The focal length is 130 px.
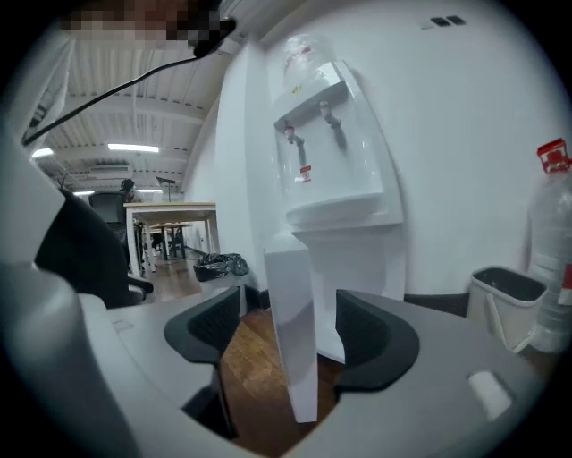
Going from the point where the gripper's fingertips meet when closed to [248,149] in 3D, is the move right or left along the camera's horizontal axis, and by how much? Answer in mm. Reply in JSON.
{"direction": "left", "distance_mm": 201}

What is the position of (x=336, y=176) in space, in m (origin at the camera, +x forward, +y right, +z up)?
(0.289, 0.114, 0.113)

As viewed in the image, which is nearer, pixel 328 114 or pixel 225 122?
pixel 328 114

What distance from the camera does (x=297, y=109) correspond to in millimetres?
305

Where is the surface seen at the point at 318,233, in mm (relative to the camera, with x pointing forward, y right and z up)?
(299, 72, -16)

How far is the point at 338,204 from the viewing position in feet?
0.81

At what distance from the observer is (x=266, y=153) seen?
76.3 centimetres

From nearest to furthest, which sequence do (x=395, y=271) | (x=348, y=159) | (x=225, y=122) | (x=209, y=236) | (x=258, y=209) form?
1. (x=395, y=271)
2. (x=348, y=159)
3. (x=258, y=209)
4. (x=225, y=122)
5. (x=209, y=236)

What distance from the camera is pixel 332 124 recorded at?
269 mm

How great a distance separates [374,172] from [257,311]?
744mm

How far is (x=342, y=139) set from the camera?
266mm

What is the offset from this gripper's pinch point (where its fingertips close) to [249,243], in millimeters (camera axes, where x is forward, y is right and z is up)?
(551, -177, -35)

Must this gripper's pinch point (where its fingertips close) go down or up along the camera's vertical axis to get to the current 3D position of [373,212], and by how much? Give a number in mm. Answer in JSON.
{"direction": "up", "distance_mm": 77}

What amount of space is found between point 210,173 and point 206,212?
2.614 feet

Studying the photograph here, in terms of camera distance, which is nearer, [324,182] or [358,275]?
[358,275]

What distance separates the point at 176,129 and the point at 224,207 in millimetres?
3051

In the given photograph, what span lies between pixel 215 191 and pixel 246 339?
3.315ft

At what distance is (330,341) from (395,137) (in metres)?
0.53

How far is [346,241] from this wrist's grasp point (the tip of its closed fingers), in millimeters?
199

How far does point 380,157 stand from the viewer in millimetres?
206

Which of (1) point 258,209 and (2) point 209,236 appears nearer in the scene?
(1) point 258,209

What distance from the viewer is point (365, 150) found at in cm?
23.0

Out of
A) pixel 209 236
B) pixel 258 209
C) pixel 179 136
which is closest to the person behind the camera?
pixel 258 209

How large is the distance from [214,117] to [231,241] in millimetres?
2323

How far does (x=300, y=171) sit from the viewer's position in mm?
357

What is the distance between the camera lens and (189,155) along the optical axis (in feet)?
10.32

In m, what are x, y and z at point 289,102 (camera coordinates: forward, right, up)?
(0.315, 0.008, 0.364)
